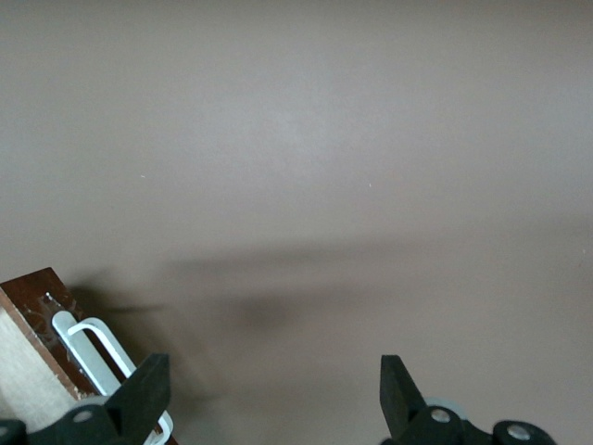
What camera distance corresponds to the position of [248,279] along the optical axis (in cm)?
55.8

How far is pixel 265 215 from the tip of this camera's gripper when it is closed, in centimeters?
38.7

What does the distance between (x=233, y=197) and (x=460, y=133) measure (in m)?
0.348

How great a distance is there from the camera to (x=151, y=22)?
49.6 centimetres

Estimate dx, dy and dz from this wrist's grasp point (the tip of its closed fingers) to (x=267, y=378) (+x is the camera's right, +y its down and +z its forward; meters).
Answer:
(-0.040, 0.194, 0.422)

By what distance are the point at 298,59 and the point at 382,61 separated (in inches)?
4.67

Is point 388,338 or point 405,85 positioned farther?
point 388,338

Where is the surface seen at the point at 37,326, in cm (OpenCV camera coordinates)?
(-27.0, 10.2, 36.9)

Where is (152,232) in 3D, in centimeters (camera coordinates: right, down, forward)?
(-22.2, 0.7, 54.2)

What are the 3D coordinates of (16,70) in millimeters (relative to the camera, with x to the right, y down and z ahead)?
(-397, -220, 503)

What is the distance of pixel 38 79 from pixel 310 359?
57.9 cm

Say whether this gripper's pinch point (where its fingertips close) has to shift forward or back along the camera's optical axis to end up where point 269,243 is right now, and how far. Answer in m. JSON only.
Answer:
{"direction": "forward", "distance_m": 0.386}

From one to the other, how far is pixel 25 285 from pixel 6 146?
0.260 meters

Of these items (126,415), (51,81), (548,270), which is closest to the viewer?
(126,415)

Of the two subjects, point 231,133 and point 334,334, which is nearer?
point 231,133

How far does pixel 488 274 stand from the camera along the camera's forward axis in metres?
0.565

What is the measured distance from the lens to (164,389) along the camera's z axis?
0.467 ft

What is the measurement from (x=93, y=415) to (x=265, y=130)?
46.4 centimetres

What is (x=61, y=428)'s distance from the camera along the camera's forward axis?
0.316ft

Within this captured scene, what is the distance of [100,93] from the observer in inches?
20.04

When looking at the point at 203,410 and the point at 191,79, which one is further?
the point at 203,410

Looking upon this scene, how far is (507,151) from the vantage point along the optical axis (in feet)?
1.751

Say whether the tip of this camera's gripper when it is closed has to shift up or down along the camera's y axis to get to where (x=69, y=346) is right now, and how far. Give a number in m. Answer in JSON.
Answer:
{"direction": "down", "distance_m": 0.075}

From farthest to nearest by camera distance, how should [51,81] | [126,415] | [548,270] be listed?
[548,270], [51,81], [126,415]

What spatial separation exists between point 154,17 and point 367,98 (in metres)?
0.318

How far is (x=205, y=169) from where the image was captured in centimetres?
52.9

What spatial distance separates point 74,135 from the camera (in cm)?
51.8
